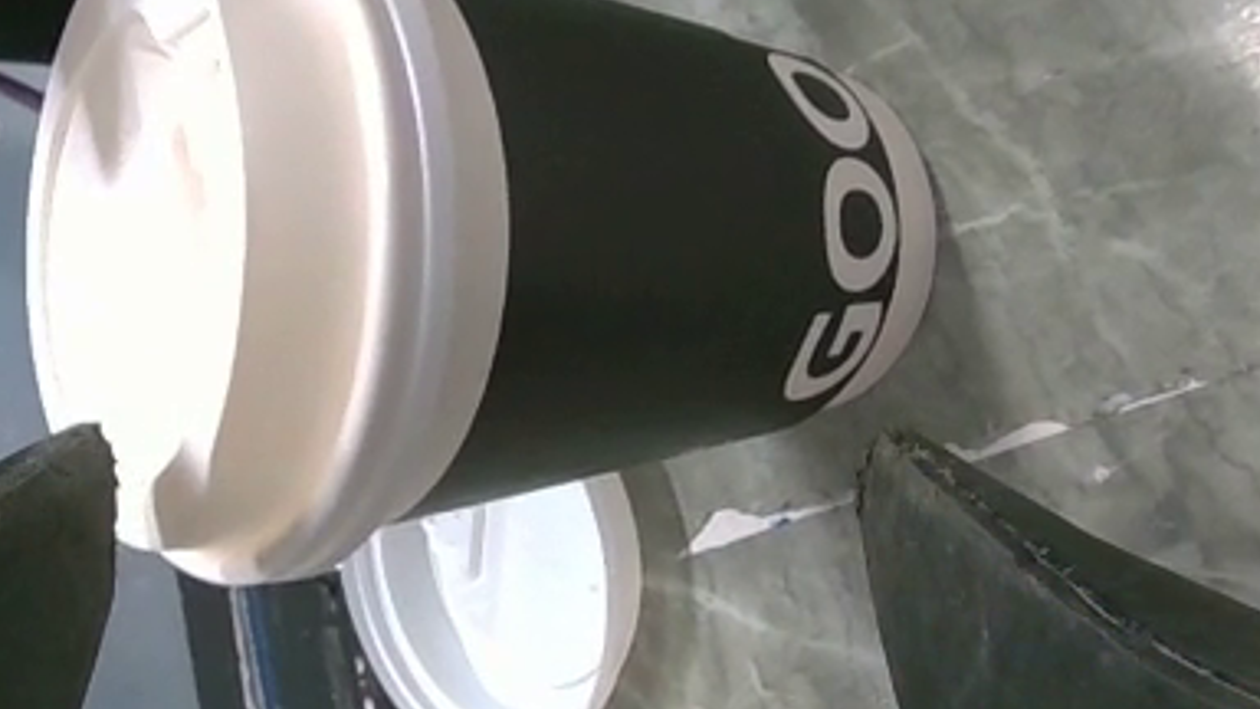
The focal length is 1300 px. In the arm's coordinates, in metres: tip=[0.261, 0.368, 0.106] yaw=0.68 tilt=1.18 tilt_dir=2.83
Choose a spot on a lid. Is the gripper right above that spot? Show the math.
Lid: pixel (493, 612)
Where the gripper would land: (489, 455)
Gap right in the picture ≈ -0.124 m
Gap up in the picture ≈ -0.054 m
Picture right, in the arm's axes = (cos(yaw), sin(yaw)) = (cos(0.68), sin(0.68)) = (0.778, 0.629)
Picture up, in the arm's axes = (-sin(yaw), cos(yaw)) = (-0.629, 0.778)
Move = gap right × picture right + gap up × picture up = -0.124 × (0.778, 0.629) + (-0.054) × (-0.629, 0.778) = (-0.063, -0.120) m
Target = tip + move = (0.261, 0.368) + (-0.063, -0.120) = (0.198, 0.248) m
Distance to move = √((-0.063)² + (-0.120)²) = 0.136 m
Lined up (within 0.02 m)? 0.136 ≥ 0.02, so no
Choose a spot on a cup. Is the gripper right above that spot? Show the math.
Cup: pixel (415, 234)
Where the gripper would land: (489, 455)
Gap right in the picture ≈ 0.009 m, ignoring height (the point only appears left of the landing spot because of the viewpoint)
Gap up in the picture ≈ 0.024 m
Picture right, in the arm's axes = (cos(yaw), sin(yaw)) = (cos(0.68), sin(0.68)) = (0.778, 0.629)
Picture up, in the arm's axes = (-sin(yaw), cos(yaw)) = (-0.629, 0.778)
Move = gap right × picture right + gap up × picture up = 0.009 × (0.778, 0.629) + 0.024 × (-0.629, 0.778) = (-0.008, 0.024) m
Target = tip + move = (0.261, 0.368) + (-0.008, 0.024) = (0.253, 0.392) m
Distance to move = √((-0.008)² + 0.024²) = 0.025 m
Lined up (within 0.02 m)? 0.025 ≥ 0.02, so no
